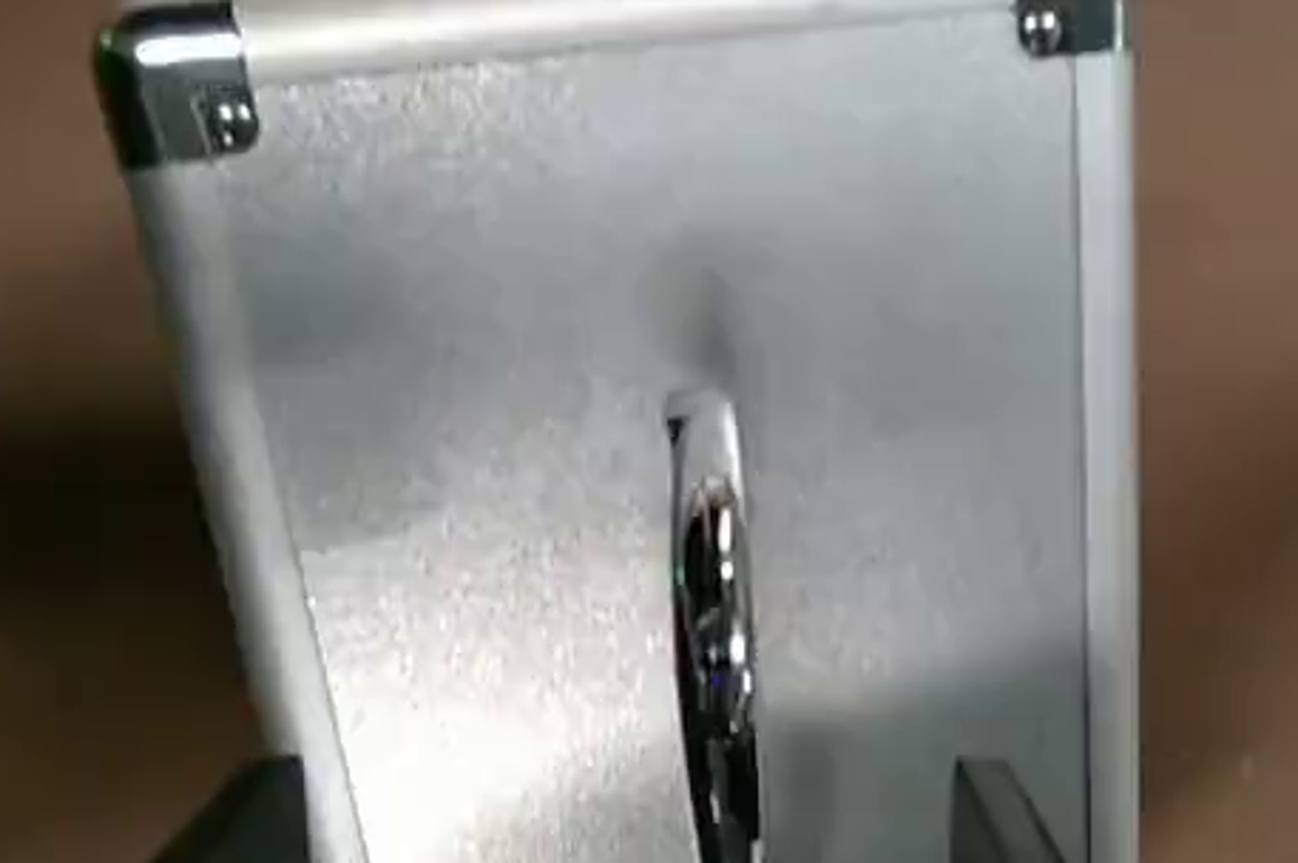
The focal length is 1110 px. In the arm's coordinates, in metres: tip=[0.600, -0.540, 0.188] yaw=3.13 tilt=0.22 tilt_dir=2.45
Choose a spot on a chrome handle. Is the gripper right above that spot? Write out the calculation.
Chrome handle: at (717, 699)
Spot straight below the gripper: (618, 674)
Gap right in the picture ≈ 0.013 m
Gap up in the picture ≈ 0.007 m (measured in the arm's xy plane; from this camera angle, the point appears below the landing spot)
Picture right, in the arm's axes = (cos(yaw), sin(yaw)) = (cos(3.13), sin(3.13)) = (-1.000, 0.012)
Picture up, in the arm's axes = (-sin(yaw), cos(yaw)) = (-0.012, -1.000)
Move = gap right · picture right + gap up · picture up = 0.013 · (-1.000, 0.012) + 0.007 · (-0.012, -1.000) = (-0.013, -0.007) m
Goal = tip + move = (0.600, -0.540) + (-0.013, -0.007) = (0.587, -0.547) m
Length of the move = √((-0.013)² + (-0.007)²) = 0.015 m
Lined up (within 0.02 m)? 0.015 < 0.02, so yes
